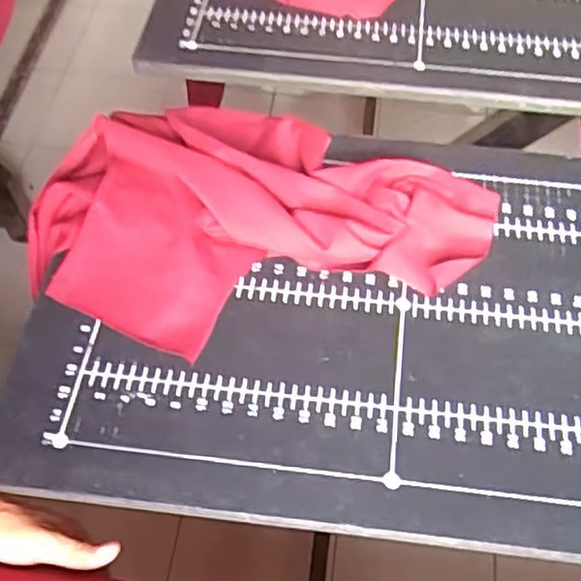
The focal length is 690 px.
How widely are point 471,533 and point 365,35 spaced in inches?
22.97

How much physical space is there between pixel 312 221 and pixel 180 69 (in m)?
0.306

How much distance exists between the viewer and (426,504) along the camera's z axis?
484 mm

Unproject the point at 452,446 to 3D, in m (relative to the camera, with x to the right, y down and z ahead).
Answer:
(0.124, 0.120, 0.512)

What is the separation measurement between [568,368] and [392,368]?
0.144m

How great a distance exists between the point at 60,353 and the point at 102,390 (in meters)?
0.053

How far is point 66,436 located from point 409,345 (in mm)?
281

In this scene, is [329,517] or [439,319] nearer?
[329,517]

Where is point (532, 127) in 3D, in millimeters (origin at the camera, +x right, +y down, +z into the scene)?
(363, -241, 1052)

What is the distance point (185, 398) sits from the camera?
0.542 metres

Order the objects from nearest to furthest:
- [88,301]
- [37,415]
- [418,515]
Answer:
[418,515]
[37,415]
[88,301]

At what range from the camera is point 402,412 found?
529 mm

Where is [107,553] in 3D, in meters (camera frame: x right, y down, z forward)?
(-0.133, 0.193, 0.492)

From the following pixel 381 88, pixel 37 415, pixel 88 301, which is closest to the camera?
pixel 37 415

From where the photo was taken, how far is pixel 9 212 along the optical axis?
6.000 feet

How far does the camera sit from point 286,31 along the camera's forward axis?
32.96 inches

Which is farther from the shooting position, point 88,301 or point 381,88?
point 381,88

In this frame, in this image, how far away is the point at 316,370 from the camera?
552 millimetres

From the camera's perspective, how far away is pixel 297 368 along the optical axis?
0.552 m

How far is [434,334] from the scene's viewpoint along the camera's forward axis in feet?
1.903

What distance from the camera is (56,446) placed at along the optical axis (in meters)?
0.518

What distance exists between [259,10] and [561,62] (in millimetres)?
349

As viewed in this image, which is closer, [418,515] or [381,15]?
[418,515]
